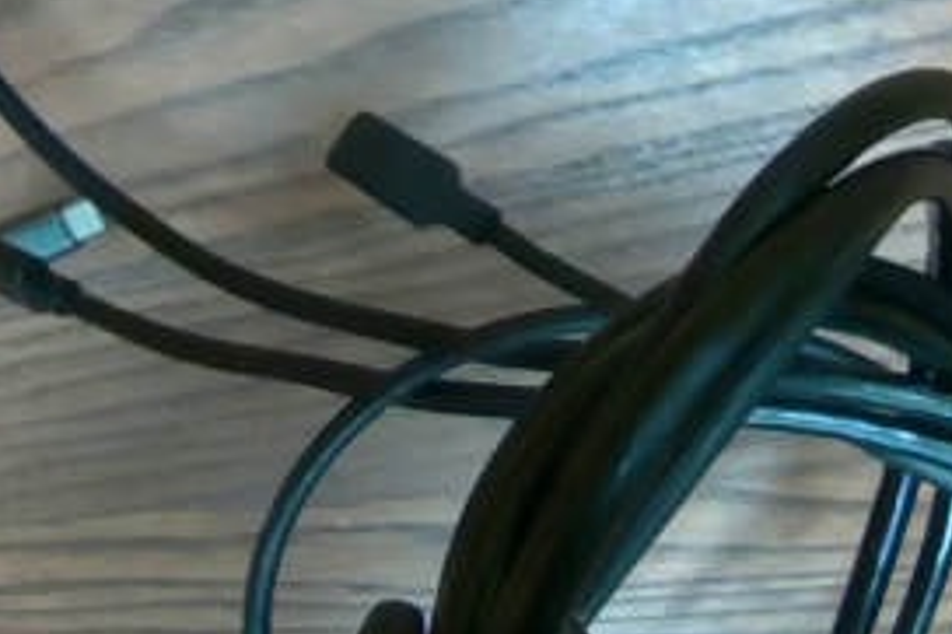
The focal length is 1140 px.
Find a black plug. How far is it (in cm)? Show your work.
Location: (393, 166)
Endpoints: (343, 134), (492, 233)
Span in the image = √((492 - 343)² + (233 - 134)²) = 179 px
Actual span ≈ 4.0 cm
Depth = focal length × actual span / span in the image = 1140 × 4.0 / 179 = 25.5 cm
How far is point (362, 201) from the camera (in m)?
0.254
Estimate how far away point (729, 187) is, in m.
0.256
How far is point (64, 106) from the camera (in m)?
0.250
